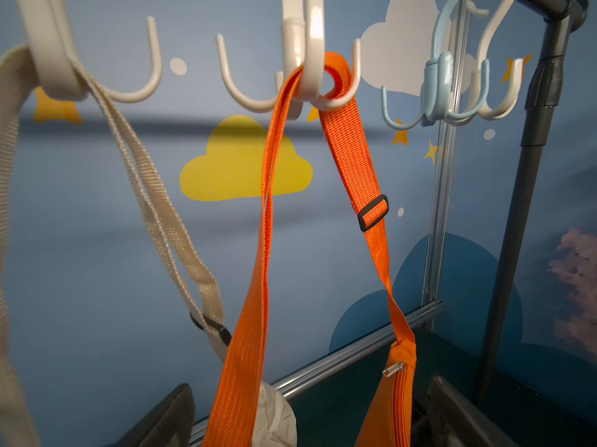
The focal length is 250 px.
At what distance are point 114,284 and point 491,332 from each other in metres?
0.602

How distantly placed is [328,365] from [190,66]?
630 millimetres

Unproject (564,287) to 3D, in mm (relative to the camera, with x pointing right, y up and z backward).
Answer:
(609, -136, -541)

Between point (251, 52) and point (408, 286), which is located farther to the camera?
point (408, 286)

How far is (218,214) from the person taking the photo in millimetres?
447

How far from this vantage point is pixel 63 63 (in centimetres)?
10.1

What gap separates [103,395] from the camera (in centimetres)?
40.1

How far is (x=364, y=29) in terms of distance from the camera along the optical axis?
534 mm

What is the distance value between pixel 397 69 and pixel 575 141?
40.0cm

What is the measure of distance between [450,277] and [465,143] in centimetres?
37.5

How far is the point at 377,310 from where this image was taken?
2.377 ft

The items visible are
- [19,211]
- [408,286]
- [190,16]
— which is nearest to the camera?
[19,211]

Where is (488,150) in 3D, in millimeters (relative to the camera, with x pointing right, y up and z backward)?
(499, 178, -652)

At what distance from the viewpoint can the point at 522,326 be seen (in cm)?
61.5

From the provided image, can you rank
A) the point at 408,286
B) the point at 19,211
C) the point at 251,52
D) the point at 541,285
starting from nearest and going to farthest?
the point at 19,211, the point at 251,52, the point at 541,285, the point at 408,286

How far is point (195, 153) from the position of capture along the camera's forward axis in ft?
1.357

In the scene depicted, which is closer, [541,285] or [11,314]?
[11,314]

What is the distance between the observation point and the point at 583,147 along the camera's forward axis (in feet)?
1.667

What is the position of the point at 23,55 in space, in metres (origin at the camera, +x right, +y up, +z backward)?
(-0.101, 0.058, -0.101)

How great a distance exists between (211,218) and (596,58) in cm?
78.4

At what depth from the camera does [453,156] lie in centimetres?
72.9

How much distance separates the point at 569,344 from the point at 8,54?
914mm
